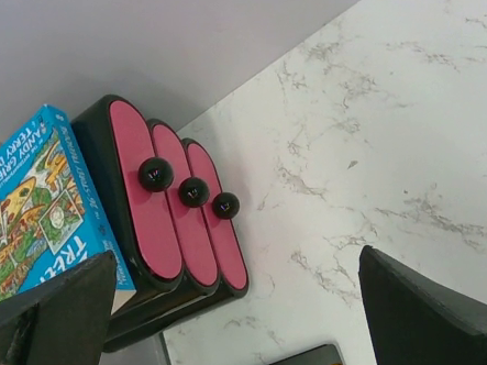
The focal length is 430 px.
Should the TCP slide left or right to align with the blue paperback book at (32, 221)?
Answer: left
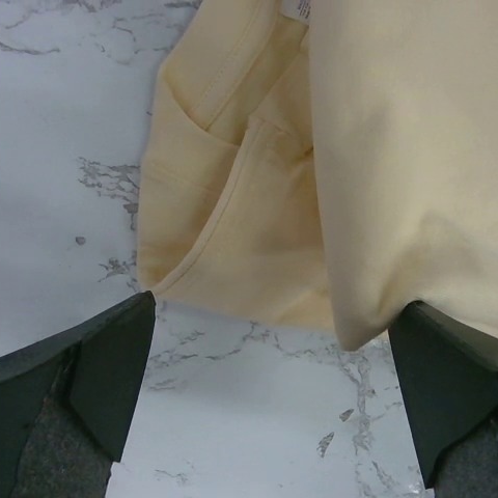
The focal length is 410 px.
Should the TCP slide left or right to align with the pale yellow t-shirt at (451, 129)?
Answer: right
